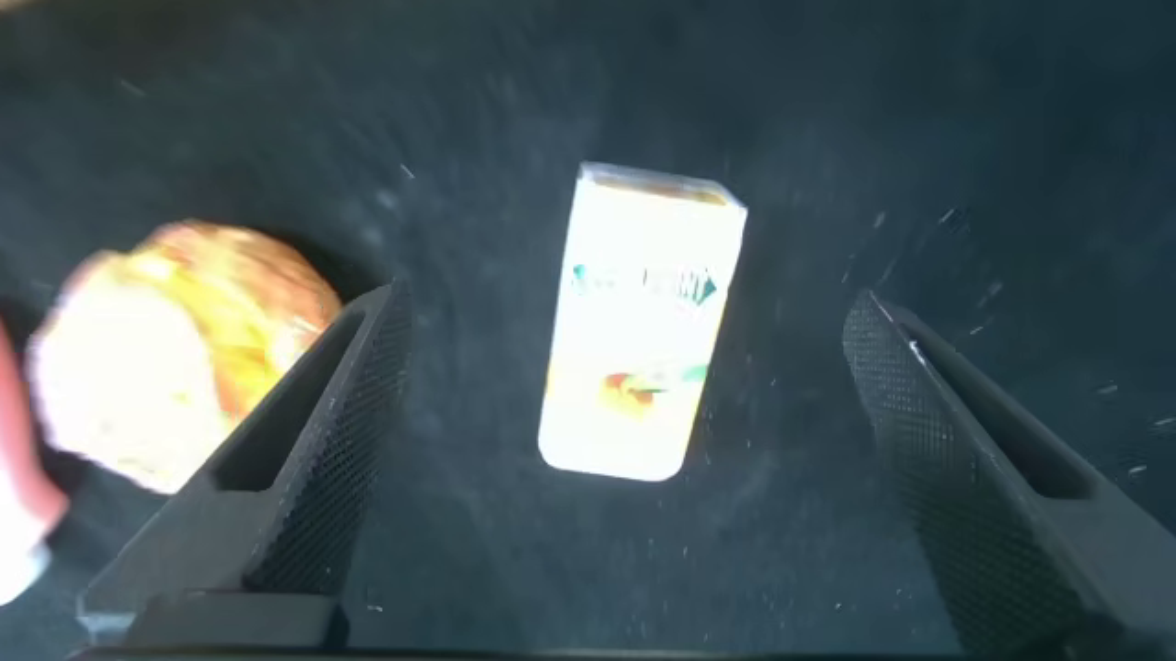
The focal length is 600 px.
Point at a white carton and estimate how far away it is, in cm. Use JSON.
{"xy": [640, 322], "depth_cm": 14.4}
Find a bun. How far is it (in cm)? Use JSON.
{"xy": [175, 358], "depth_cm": 14.7}
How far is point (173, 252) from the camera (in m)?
0.157
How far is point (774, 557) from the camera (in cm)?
22.5
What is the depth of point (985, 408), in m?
0.092
